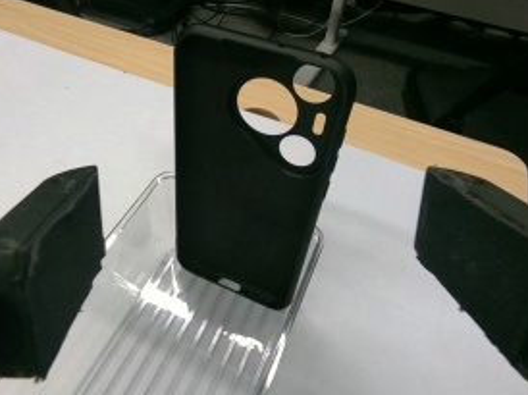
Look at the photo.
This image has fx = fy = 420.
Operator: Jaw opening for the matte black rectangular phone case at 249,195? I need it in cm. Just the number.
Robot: 8
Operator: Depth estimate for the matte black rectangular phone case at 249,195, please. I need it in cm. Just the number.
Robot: 22
